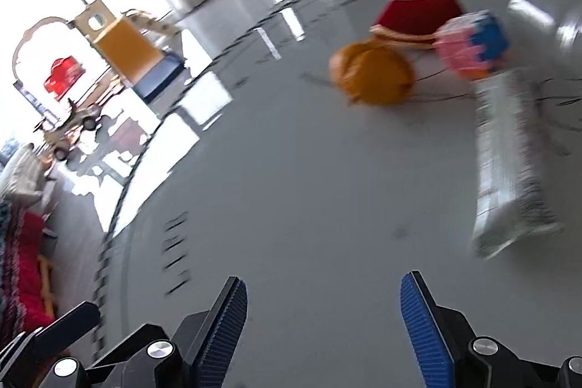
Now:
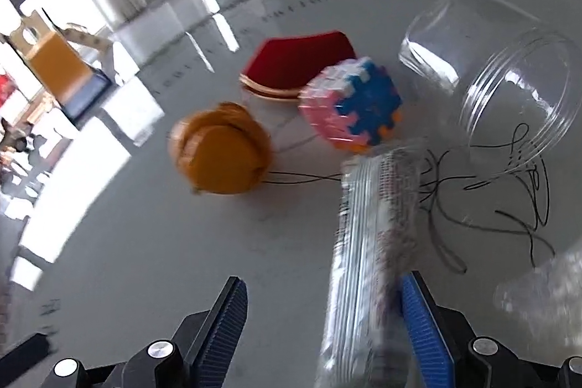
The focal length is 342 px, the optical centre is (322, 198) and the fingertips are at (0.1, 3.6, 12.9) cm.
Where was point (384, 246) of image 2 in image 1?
[521, 121]
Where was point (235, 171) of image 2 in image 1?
[390, 86]
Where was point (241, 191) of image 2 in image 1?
[391, 104]
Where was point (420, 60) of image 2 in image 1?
[524, 10]
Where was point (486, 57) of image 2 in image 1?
[570, 9]
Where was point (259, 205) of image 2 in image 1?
[405, 115]
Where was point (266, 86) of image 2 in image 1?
[399, 32]
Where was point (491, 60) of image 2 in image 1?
[574, 10]
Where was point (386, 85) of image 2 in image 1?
[498, 32]
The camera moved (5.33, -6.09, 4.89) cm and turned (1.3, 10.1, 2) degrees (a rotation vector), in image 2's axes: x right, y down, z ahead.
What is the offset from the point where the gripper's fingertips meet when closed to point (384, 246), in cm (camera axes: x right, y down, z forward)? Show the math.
Same point in image 1: (521, 121)
Lens distortion: too large to triangulate
Depth ≈ 13.2 cm
Right of the camera = (x - centre x) × depth / focal length = (384 - 322) × 13.2 / 342 = 2.4 cm
Down from the camera = (y - centre y) × depth / focal length = (246 - 198) × 13.2 / 342 = 1.9 cm
From the fingertips = (right, down, depth) - fingertips = (2.4, 1.9, 13.2) - (0.1, 3.6, 12.9) = (2.3, -1.7, 0.3) cm
Between the fingers? maybe
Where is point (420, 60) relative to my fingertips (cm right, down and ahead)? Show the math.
Same point in image 1: (524, 10)
Lens distortion: too large to triangulate
Depth ≈ 15.0 cm
Right of the camera ≈ 4.7 cm
Down from the camera ≈ -6.7 cm
From the fingertips = (right, down, depth) - fingertips = (4.7, -6.7, 15.0) - (0.1, 3.6, 12.9) = (4.6, -10.3, 2.1) cm
Between the fingers? no
